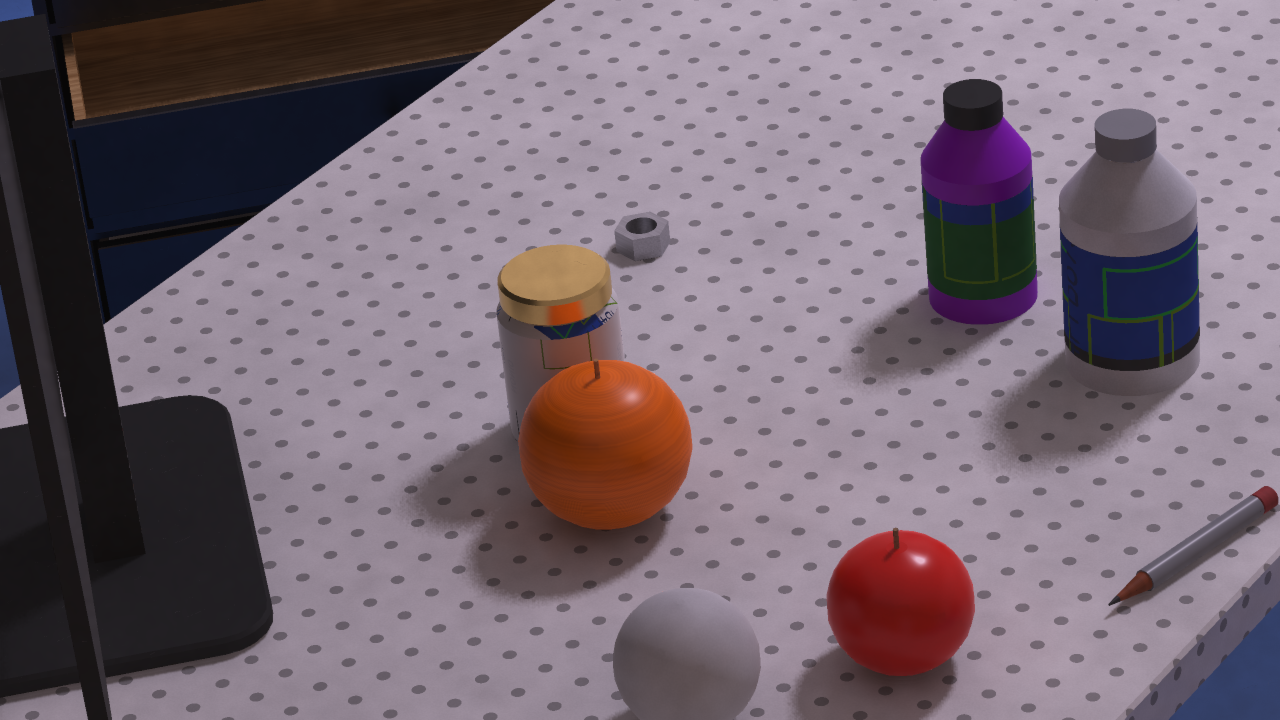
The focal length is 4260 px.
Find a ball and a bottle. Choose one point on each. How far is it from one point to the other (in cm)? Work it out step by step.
Ball: at (686, 657), depth ~ 188.6 cm
Bottle: at (1129, 263), depth ~ 208.3 cm
Gap in the image plane ~ 28.3 cm
Depth gap = 208.3 - 188.6 = 19.7 cm
Straight-line distance = sqrt(gap in the image plane**2 + depth gap**2) = sqrt(28.3**2 + 19.7**2) = 34.5 cm
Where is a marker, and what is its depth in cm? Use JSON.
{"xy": [1199, 543], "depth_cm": 200.0}
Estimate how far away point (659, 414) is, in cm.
203.3
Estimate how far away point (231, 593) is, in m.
2.035
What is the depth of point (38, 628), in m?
2.025
